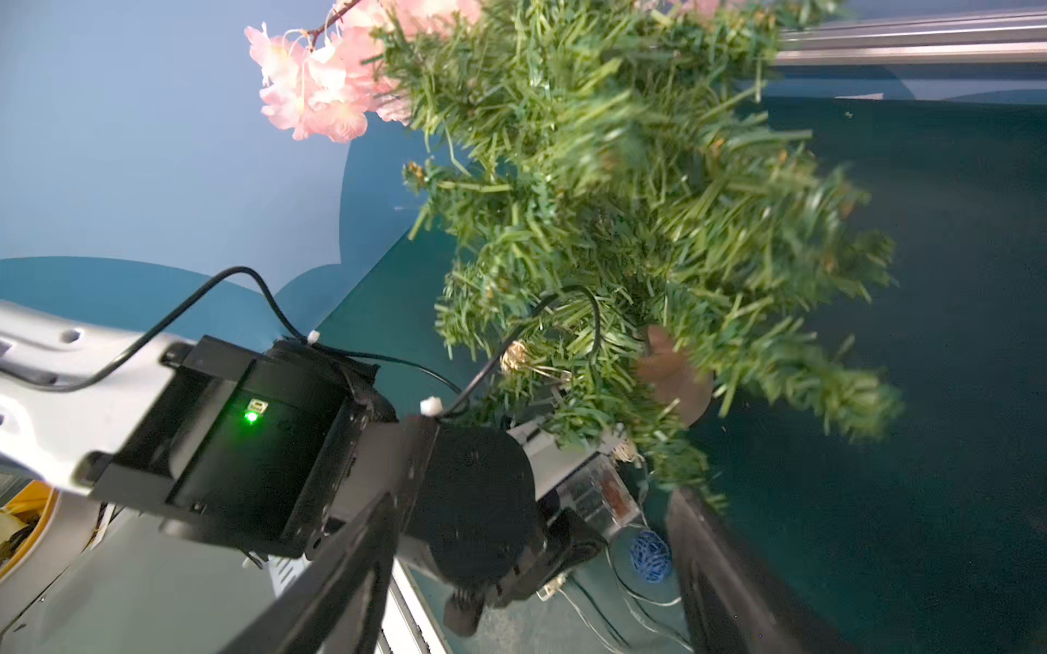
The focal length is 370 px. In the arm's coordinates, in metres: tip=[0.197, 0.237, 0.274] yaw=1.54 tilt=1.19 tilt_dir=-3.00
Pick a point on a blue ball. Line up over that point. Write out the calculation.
Blue ball: at (652, 555)
Where the gripper would land: (662, 602)
Offset right in the picture ≈ -0.001 m
Offset up in the picture ≈ 0.029 m
Picture right, in the arm's axes = (cos(yaw), sin(yaw)) = (cos(1.54), sin(1.54)) = (0.031, 1.000)
Picture up, in the arm's axes = (-sin(yaw), cos(yaw)) = (-1.000, 0.031)
Move = offset right × picture right + offset up × picture up = -0.001 × (0.031, 1.000) + 0.029 × (-1.000, 0.031) = (-0.029, 0.000) m
Goal = tip + move = (0.197, 0.237) + (-0.029, 0.000) = (0.168, 0.237) m
Length of the move = √((-0.029)² + 0.000²) = 0.029 m
Lined up before moving (within 0.02 m)? 0.029 ≥ 0.02, so no
